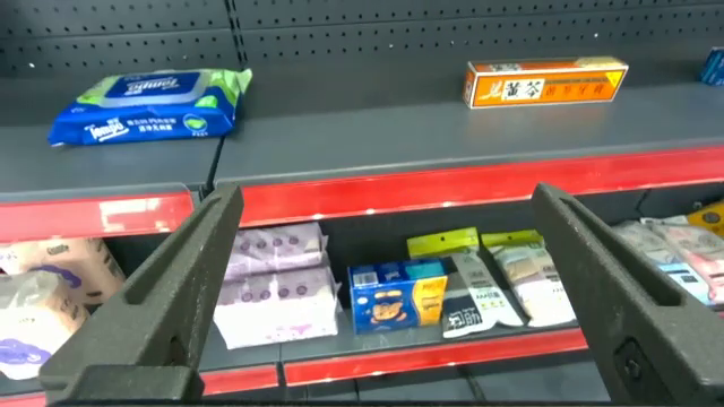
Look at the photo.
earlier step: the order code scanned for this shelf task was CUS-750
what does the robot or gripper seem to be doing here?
it looks like the open gripper is reaching toward a store shelf, maybe to pick up or place a product.
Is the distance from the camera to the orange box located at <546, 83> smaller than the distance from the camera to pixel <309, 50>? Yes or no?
yes
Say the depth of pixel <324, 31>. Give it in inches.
22.6 inches
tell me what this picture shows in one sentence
a dark gripper with two open jaws is in front of grey store shelves with red edge strips and various packaged goods.
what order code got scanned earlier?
it was CUS-750
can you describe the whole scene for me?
two dark gripper jaws frame a view of grey shelves with red strips along the front edges. the upper shelf has a blue and green tempo wipes pack and an orange box, with a bit of a blue item at the far right. the lower shelf holds light purple tissue packs, a blue and yellow box, some pouches and other wrapped packs.
